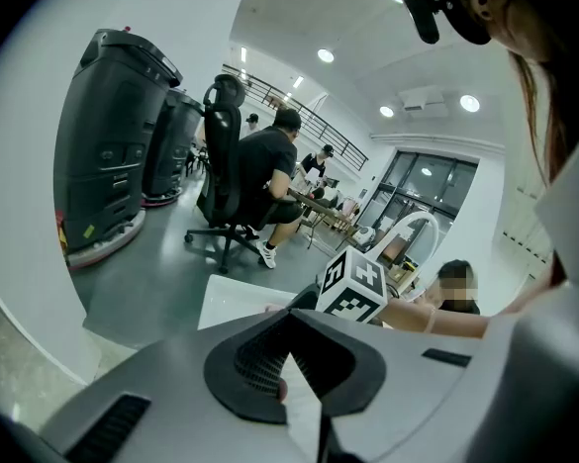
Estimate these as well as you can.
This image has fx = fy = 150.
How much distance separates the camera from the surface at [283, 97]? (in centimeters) 453.5cm
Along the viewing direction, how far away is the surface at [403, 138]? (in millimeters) 4417mm
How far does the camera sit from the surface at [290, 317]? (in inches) 3.8in
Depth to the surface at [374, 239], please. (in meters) 2.677m
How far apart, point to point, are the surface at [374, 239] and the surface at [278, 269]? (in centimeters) 220.3cm
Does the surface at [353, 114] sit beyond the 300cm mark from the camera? yes
